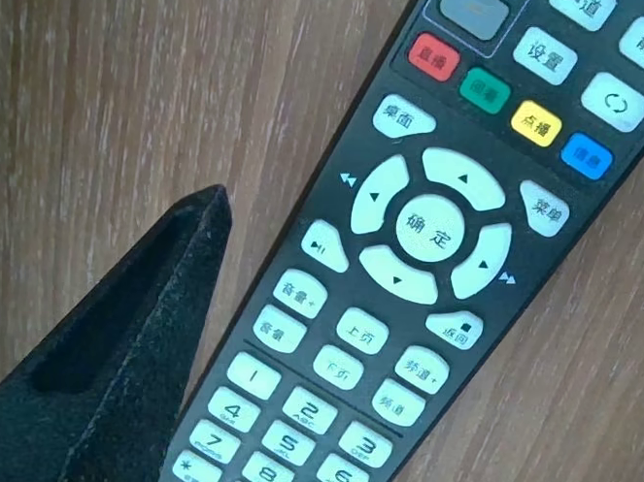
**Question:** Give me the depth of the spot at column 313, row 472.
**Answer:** 14.7 cm

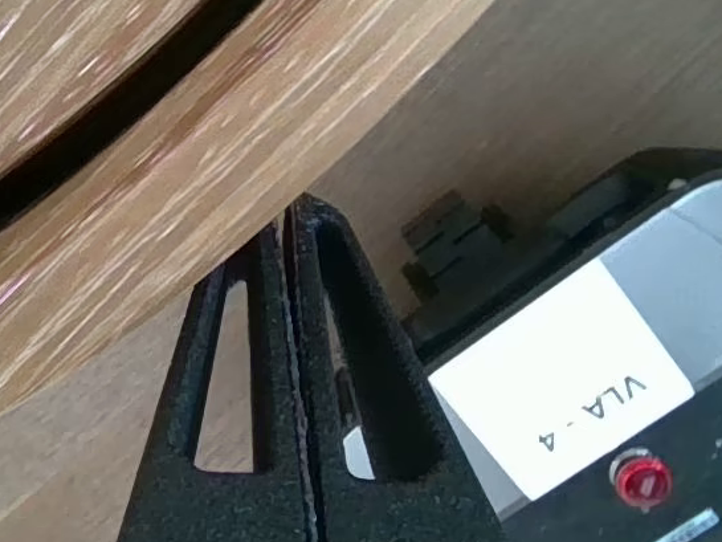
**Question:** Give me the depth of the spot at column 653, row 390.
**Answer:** 48.4 cm

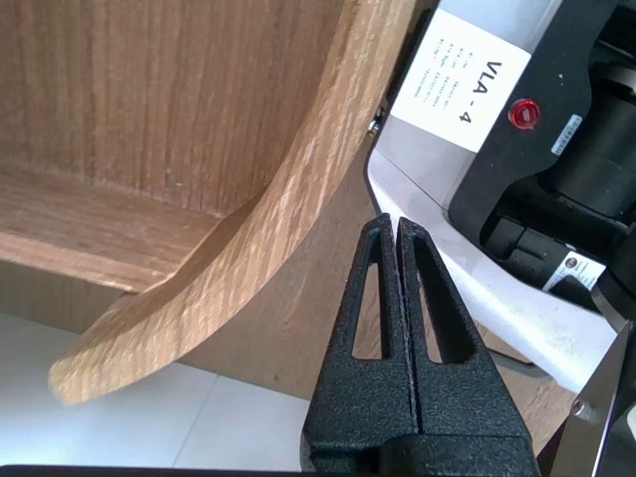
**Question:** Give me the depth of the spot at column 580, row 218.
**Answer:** 48.8 cm

